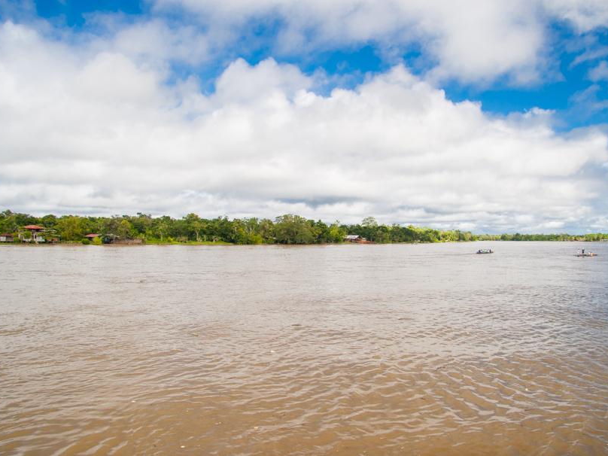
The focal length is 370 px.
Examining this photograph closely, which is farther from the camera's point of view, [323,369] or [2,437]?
[323,369]

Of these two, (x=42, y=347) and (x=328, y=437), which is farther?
(x=42, y=347)

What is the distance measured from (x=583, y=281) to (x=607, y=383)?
3419 centimetres

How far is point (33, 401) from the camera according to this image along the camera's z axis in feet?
31.5

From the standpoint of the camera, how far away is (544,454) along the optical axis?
7.25 metres

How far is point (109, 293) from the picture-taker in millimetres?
28601

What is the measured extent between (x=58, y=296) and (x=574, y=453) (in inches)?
1176

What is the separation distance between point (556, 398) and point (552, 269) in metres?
55.0

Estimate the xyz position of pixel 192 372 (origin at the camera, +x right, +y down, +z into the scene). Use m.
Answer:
(-3.43, 4.45, 11.61)

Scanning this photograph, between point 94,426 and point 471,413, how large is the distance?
862cm

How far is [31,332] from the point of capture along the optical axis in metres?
16.4

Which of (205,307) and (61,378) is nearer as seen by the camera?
(61,378)

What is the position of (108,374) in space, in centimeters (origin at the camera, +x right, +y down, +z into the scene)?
(-586, 442, 1141)

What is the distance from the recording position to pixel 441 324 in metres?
18.1

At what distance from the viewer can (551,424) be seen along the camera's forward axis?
837cm

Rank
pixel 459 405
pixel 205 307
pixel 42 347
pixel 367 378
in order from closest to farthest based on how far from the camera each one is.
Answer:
pixel 459 405 → pixel 367 378 → pixel 42 347 → pixel 205 307

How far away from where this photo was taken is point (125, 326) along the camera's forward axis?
17.5 meters

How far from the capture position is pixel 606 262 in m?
67.0

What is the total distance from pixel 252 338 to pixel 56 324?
9.77m

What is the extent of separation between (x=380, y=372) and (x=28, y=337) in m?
14.2

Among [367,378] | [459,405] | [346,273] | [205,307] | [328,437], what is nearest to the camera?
[328,437]

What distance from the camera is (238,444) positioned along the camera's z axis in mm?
7561

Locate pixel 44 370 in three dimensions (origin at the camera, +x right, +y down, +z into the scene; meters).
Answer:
(-8.02, 4.42, 11.80)
